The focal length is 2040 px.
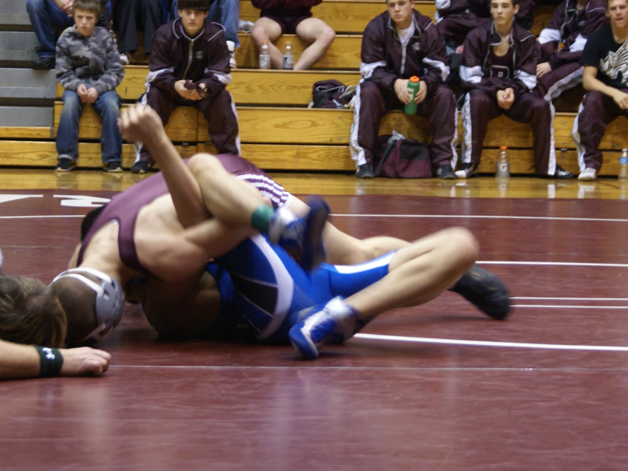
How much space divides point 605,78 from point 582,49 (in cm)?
54

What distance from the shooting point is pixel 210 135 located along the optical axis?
15.2 m

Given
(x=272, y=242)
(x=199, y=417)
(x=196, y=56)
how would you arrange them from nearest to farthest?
(x=199, y=417) → (x=272, y=242) → (x=196, y=56)

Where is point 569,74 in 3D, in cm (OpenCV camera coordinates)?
(200, -126, 1593)

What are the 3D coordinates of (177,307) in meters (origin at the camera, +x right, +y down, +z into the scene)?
(-0.38, 0.20, 5.68)

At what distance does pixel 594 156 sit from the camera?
1520 cm

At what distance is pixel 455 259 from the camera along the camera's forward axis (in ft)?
18.1

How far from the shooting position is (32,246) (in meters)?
8.16

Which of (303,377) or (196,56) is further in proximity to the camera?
(196,56)

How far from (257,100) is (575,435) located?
12.3 m

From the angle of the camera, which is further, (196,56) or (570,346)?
(196,56)

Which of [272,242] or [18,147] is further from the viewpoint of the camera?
[18,147]

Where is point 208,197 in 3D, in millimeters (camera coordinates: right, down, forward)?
(-274, -98, 5311)

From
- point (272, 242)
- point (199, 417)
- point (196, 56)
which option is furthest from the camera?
point (196, 56)

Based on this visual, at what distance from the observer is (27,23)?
18.0m

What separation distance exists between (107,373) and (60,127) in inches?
404

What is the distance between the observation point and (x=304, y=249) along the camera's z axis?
537 centimetres

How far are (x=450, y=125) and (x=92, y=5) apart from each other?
9.28 ft

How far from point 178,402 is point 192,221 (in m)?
0.93

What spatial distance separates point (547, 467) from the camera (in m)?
3.69

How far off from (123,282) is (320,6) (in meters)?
12.6

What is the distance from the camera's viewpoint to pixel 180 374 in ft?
16.3

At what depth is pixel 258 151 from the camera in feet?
50.9
